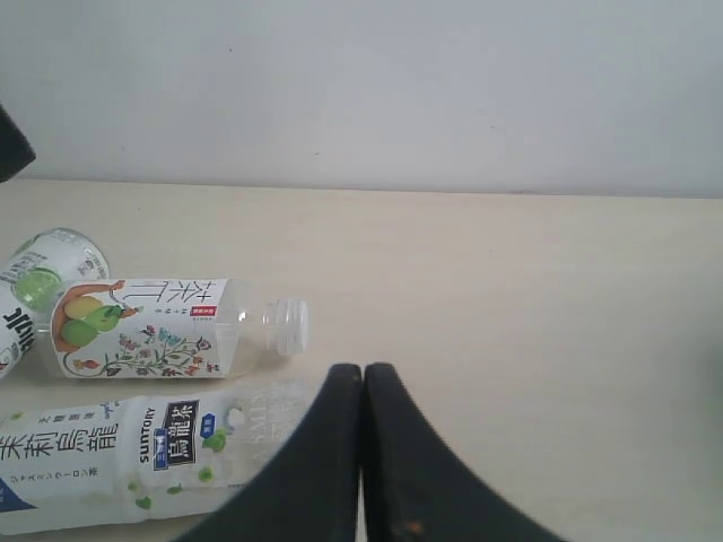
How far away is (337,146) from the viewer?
67.6 centimetres

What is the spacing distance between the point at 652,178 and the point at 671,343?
301 mm

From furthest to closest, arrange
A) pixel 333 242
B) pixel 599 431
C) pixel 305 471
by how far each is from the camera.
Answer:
pixel 333 242 → pixel 599 431 → pixel 305 471

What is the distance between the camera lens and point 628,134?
64.2 cm

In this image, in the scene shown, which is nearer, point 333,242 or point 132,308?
point 132,308

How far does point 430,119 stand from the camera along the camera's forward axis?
64.8 cm

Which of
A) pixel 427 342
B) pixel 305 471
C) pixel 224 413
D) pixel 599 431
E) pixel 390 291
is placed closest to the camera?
pixel 305 471

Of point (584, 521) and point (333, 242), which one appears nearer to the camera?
point (584, 521)

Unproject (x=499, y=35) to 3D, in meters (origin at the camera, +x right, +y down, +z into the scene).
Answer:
(0.148, -0.226, 0.593)

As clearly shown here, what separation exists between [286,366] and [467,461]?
5.76 inches

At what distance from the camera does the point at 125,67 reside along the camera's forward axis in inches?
25.42

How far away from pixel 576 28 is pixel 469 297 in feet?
1.036

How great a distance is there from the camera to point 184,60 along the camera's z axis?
635 mm

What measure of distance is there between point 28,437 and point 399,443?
27.1 centimetres

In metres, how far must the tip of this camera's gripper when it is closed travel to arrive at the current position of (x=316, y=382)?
0.289

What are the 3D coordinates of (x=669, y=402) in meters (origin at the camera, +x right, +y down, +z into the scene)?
(0.212, 0.105, 0.385)

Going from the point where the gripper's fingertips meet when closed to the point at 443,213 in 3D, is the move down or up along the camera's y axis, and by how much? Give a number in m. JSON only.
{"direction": "up", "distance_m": 0.072}

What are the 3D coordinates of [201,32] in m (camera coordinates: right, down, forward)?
(-0.174, -0.239, 0.617)

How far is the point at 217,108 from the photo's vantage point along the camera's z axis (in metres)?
0.664

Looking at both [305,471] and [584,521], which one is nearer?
[305,471]

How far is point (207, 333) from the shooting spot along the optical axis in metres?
0.371

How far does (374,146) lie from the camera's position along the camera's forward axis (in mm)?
672

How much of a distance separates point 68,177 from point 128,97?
0.491ft

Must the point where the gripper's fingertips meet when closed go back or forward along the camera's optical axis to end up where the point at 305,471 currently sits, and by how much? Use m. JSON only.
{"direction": "back", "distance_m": 0.044}

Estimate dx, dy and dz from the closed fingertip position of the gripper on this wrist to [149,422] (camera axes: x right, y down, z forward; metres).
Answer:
(-0.106, 0.056, 0.165)

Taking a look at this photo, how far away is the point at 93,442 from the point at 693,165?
2.204ft

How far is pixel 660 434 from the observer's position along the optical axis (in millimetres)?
362
